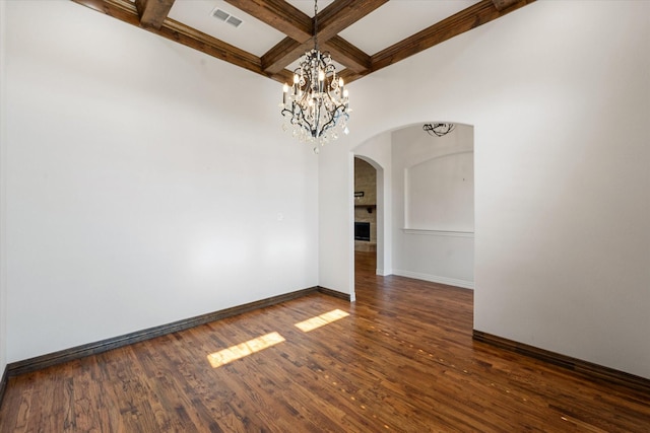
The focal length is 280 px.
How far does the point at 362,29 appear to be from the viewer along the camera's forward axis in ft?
11.5

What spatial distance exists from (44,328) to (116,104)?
2.32 m

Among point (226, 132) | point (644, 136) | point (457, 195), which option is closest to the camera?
point (644, 136)

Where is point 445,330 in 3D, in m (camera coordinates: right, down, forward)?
(1.47, 1.39, 3.41)

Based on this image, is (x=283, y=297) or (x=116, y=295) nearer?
(x=116, y=295)

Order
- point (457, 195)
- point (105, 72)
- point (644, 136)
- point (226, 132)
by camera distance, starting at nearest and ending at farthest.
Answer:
1. point (644, 136)
2. point (105, 72)
3. point (226, 132)
4. point (457, 195)

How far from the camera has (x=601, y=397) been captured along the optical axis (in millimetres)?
2188

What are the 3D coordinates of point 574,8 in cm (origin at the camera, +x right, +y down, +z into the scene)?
(228, -190, 256)

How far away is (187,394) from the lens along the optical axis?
2236mm

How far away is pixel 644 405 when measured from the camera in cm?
209

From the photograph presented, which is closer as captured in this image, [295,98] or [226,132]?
[295,98]

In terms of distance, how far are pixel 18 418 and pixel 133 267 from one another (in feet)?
4.70

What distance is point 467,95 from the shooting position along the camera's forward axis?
3.22 metres

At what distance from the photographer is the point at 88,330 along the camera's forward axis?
2.87 m

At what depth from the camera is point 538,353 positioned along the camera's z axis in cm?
275

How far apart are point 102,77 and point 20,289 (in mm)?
2200

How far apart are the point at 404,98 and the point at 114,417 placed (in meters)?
4.38

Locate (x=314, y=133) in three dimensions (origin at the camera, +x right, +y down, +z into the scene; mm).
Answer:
(-113, -884, 2975)

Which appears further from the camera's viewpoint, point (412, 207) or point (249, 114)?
point (412, 207)

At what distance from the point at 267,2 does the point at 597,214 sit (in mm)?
3749

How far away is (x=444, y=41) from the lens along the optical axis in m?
3.42

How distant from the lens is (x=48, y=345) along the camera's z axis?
2.67 meters

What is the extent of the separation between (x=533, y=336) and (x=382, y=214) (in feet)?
12.4
